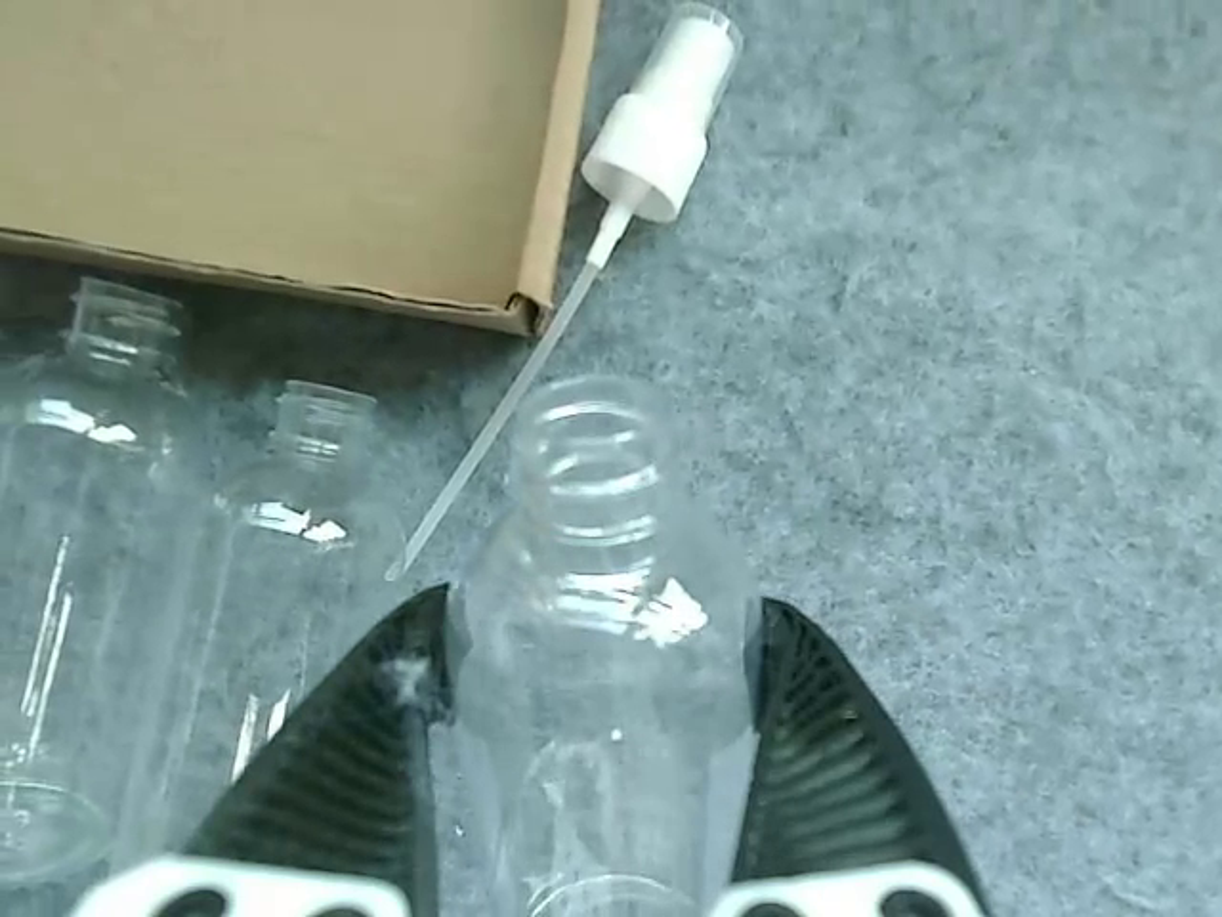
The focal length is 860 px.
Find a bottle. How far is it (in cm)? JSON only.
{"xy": [96, 497], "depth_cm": 18.7}
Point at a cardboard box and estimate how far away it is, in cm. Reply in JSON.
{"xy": [371, 153], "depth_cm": 19.1}
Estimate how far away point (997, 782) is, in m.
0.200
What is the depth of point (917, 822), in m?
0.083
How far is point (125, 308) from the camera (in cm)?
16.1
